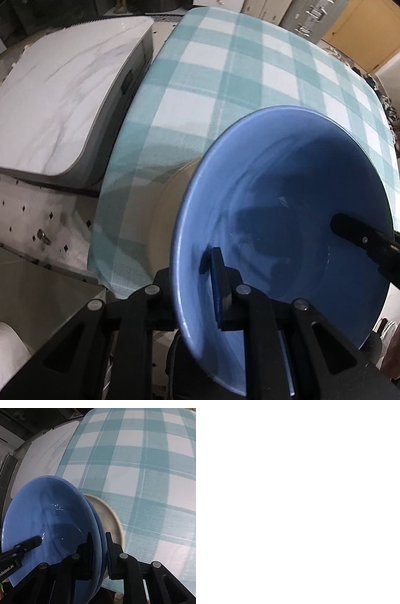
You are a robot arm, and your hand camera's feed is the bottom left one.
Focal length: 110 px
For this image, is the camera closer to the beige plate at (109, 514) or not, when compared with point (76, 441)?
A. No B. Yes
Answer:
B. Yes
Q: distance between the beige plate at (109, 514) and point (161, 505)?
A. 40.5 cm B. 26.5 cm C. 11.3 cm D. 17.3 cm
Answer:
C. 11.3 cm
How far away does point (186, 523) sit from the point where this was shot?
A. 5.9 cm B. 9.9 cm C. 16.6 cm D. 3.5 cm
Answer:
C. 16.6 cm
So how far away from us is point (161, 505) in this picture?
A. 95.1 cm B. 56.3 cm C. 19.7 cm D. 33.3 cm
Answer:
C. 19.7 cm
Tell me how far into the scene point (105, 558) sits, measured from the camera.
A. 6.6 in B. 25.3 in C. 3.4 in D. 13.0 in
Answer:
C. 3.4 in
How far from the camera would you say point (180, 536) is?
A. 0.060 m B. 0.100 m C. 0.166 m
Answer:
C. 0.166 m
